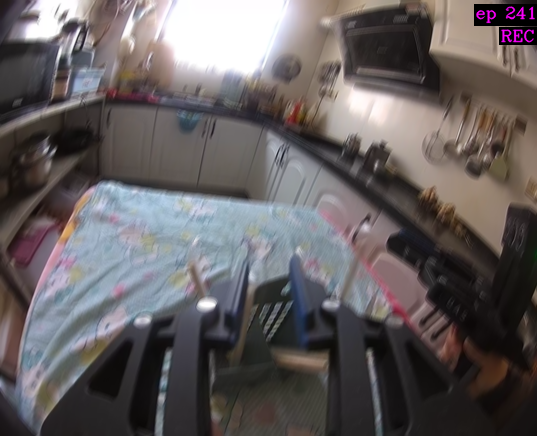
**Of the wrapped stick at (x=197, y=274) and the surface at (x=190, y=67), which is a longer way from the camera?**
The surface at (x=190, y=67)

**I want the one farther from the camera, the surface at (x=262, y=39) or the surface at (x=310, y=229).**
The surface at (x=262, y=39)

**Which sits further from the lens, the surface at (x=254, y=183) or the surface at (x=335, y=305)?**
The surface at (x=254, y=183)

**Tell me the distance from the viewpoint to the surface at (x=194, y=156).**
Approximately 1.492 meters

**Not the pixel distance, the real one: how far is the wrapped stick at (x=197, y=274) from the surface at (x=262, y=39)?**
Approximately 2.314 meters

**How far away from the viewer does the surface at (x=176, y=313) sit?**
Approximately 0.279 meters

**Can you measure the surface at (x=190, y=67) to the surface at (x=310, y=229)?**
Approximately 1.896 meters

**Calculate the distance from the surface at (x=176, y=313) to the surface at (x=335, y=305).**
Approximately 0.287 meters

